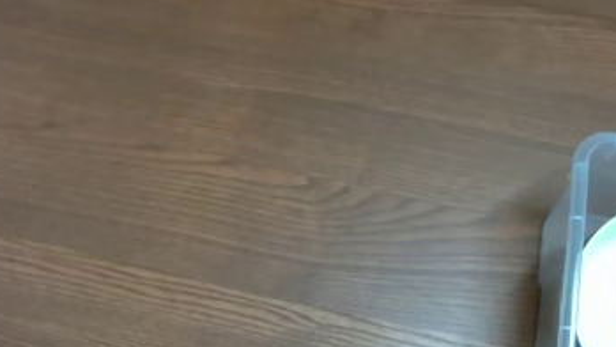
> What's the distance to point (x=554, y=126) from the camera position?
Around 570 millimetres.
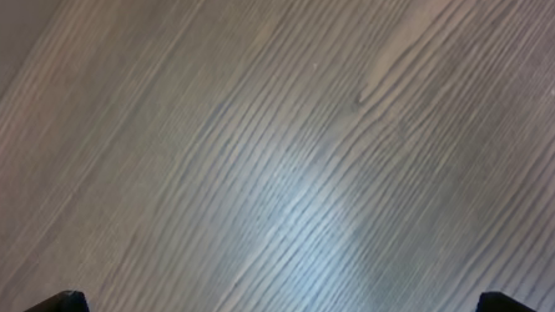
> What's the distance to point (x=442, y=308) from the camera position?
Around 357 millimetres.
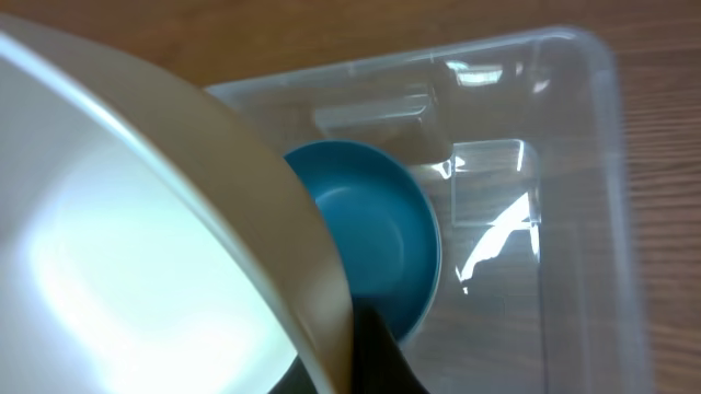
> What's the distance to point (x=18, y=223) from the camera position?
Around 129 millimetres.
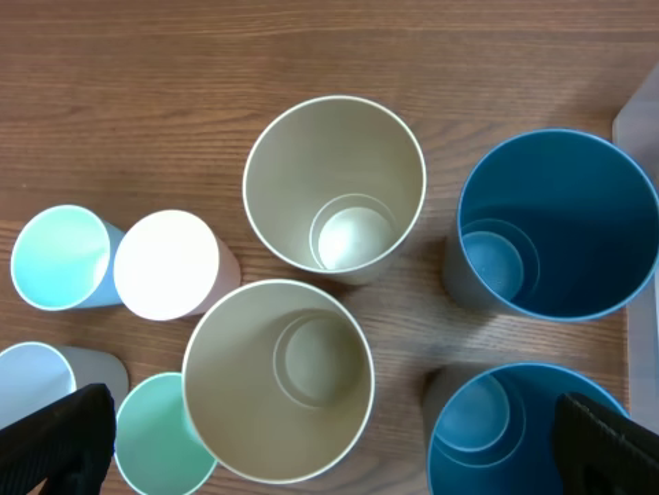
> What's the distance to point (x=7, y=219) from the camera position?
Around 428 millimetres.
